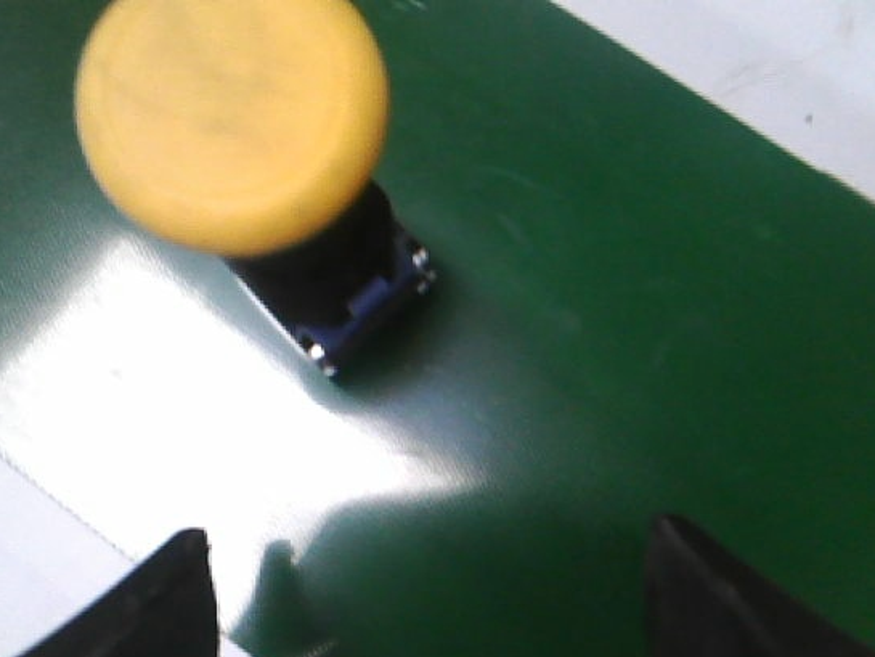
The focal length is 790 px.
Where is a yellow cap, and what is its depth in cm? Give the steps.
Position in the image: (231, 116)
Opposite edges: (77, 128), (384, 128)
Span in the image = 384 − 77 = 307 px
Actual span ≈ 3.3 cm
Distance = focal length × actual span / span in the image = 790 × 3.3 / 307 = 8.5 cm
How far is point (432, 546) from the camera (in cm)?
15.6
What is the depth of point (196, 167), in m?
0.08
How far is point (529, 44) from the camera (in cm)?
17.5
